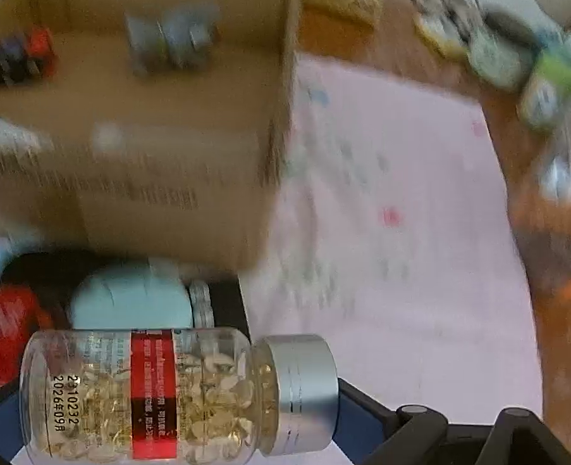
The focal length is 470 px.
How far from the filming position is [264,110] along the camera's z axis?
0.348 m

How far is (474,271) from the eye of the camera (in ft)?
1.017

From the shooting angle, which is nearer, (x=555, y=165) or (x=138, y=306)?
(x=138, y=306)

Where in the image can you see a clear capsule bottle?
(162, 399)

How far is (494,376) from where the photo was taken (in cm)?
26.4

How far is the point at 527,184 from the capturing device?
0.349 m

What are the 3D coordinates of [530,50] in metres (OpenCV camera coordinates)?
(0.279, -0.199, 0.443)

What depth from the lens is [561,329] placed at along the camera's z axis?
30.0 centimetres

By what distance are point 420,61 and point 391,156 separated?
194 millimetres

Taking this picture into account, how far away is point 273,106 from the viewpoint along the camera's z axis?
354 millimetres

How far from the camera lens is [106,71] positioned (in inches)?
14.00

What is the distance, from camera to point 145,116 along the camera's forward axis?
1.064 feet

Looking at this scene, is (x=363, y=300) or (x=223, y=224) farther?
(x=363, y=300)

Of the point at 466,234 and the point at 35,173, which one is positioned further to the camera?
the point at 466,234

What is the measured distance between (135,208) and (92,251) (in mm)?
48

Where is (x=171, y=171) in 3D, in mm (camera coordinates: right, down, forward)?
(-50, -27, 204)

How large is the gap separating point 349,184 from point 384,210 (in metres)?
0.031

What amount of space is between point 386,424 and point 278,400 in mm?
28
